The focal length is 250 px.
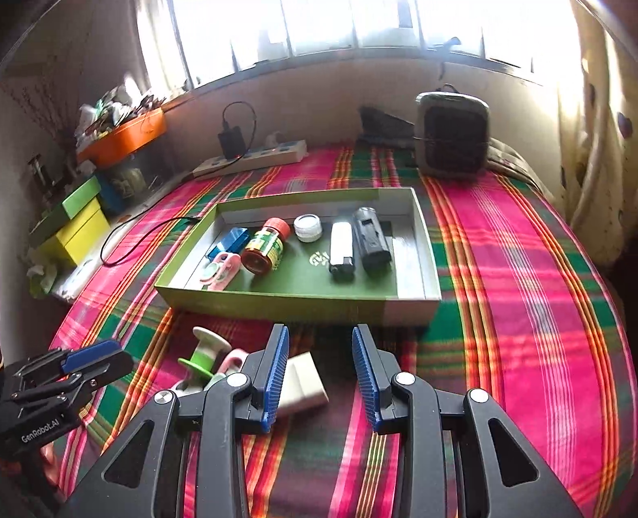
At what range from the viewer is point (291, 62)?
41.7 centimetres

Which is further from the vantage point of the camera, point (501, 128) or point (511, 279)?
point (501, 128)

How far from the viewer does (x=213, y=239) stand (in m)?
0.299

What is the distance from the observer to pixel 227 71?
1.523 feet

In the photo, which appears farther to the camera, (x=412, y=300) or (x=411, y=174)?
(x=411, y=174)

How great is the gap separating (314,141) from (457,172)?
33.8cm

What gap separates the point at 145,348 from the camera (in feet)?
0.628

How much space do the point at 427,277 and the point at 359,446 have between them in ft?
0.443

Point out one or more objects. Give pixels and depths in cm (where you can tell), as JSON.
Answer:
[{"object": "bright window", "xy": [319, 21]}, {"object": "cream plastic block", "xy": [301, 384], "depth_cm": 13.7}, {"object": "small heater", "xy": [451, 134], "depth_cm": 28.9}, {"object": "green cardboard tray", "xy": [278, 299], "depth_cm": 17.3}]

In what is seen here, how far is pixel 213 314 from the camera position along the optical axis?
0.687 ft

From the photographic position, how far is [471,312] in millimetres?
171

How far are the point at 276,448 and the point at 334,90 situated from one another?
1.911 feet

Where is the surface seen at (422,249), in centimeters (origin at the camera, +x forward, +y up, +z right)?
(21.0, 0.9, 9.3)

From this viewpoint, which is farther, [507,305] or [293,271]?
[293,271]

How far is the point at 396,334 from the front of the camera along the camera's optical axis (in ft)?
0.562

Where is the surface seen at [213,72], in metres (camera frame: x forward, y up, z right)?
(0.479, 0.498, -0.275)

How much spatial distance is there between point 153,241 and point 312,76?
0.452 metres

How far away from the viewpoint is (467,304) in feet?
0.580
